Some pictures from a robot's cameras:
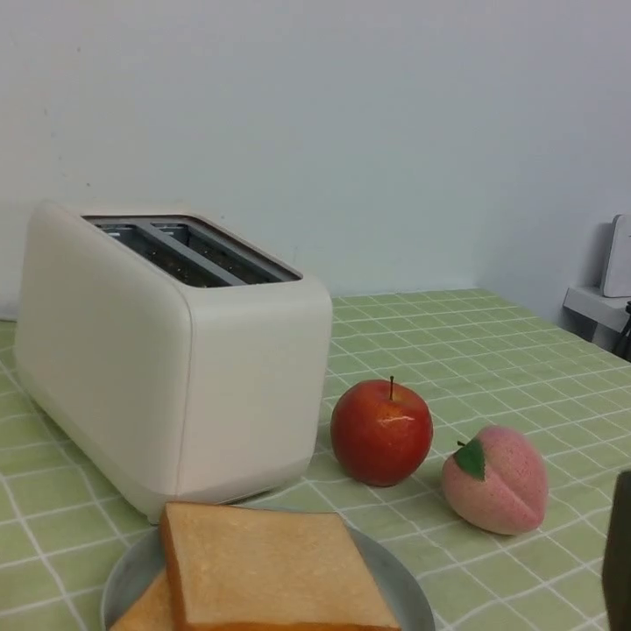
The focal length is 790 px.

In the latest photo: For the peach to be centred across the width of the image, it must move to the left.
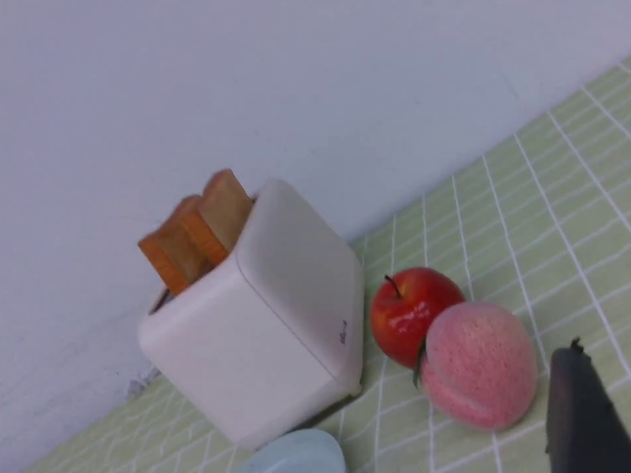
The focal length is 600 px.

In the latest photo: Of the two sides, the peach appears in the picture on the right.
